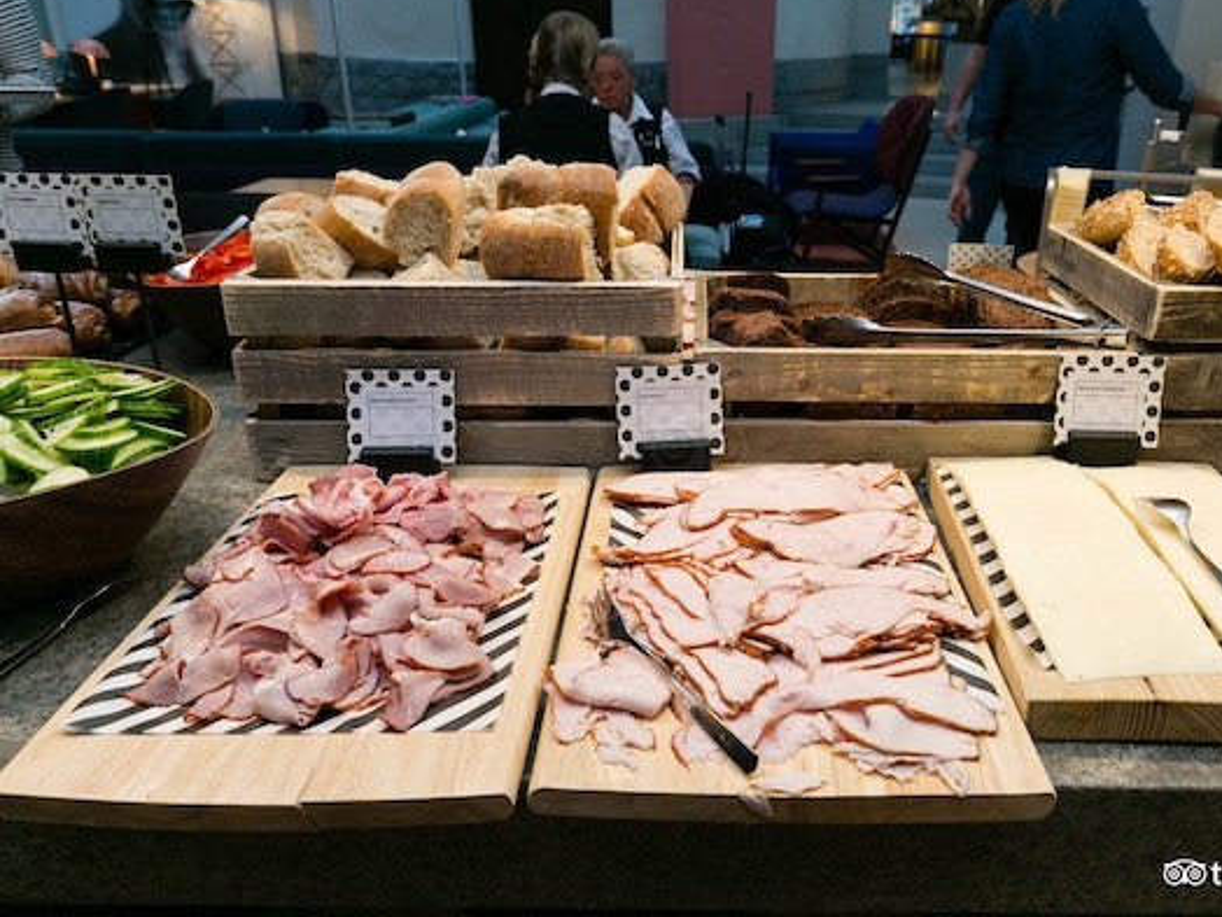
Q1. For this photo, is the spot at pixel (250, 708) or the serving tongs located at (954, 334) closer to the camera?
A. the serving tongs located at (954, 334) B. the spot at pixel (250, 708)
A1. B

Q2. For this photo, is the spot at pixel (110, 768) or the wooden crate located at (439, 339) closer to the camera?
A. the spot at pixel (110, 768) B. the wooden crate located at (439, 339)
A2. A

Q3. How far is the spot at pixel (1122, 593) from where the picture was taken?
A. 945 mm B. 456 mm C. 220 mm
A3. A

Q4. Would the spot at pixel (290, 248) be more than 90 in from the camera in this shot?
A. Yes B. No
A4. B

